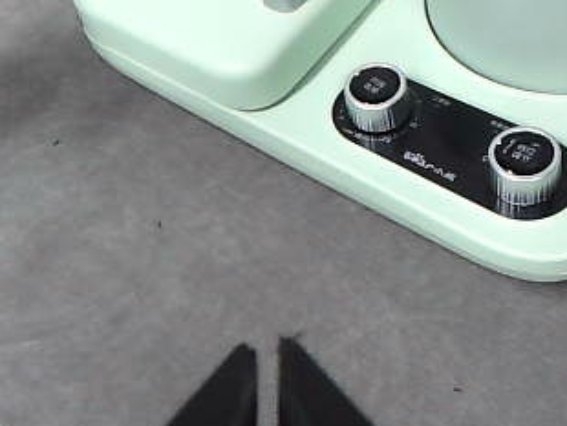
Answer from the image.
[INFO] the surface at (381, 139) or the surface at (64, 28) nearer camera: The surface at (381, 139)
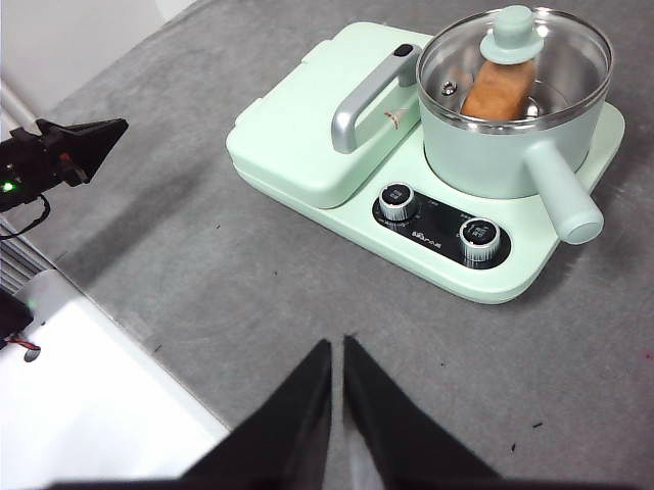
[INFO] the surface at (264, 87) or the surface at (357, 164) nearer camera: The surface at (357, 164)
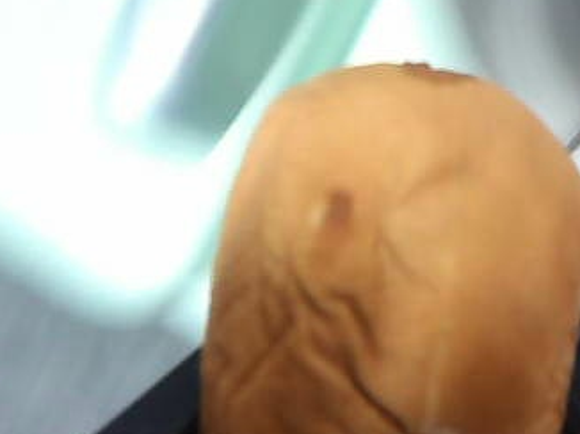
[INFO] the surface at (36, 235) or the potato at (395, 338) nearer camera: The potato at (395, 338)
